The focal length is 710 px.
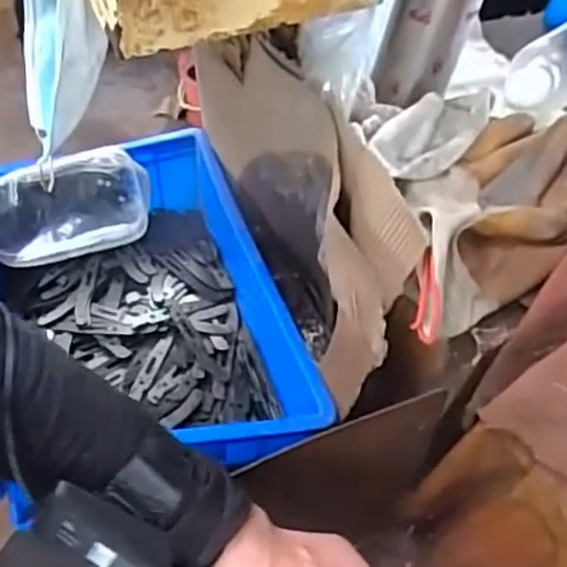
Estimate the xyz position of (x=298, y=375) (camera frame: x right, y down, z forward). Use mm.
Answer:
(12, 86, 660)

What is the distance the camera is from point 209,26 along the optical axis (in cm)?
49.7

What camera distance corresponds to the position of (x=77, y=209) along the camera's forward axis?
809mm

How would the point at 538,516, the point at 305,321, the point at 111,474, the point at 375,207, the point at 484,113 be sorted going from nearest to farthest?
the point at 111,474, the point at 538,516, the point at 375,207, the point at 484,113, the point at 305,321

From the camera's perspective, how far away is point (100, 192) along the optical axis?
31.84 inches

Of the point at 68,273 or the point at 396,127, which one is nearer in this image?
the point at 396,127

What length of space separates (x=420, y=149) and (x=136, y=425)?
13.29 inches

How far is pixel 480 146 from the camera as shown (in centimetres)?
60.3

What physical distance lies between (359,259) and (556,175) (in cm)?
15.6

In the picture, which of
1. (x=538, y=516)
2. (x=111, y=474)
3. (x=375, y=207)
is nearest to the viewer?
(x=111, y=474)

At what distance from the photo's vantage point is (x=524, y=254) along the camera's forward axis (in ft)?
1.823

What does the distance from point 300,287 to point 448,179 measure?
25.9 cm

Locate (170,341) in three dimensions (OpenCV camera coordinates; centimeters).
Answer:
(-12.2, 6.3, 75.3)

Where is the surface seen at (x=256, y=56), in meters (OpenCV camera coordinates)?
(-0.031, -0.221, 0.738)

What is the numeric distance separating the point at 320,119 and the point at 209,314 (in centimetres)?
23.5

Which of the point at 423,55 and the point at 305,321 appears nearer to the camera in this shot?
the point at 423,55

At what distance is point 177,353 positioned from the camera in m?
0.744

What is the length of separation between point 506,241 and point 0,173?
54.2 centimetres

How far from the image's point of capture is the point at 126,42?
0.473m

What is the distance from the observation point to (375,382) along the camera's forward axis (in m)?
0.636

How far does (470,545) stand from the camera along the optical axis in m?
0.557

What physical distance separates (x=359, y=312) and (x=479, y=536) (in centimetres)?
18.9

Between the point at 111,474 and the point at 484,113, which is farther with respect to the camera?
the point at 484,113
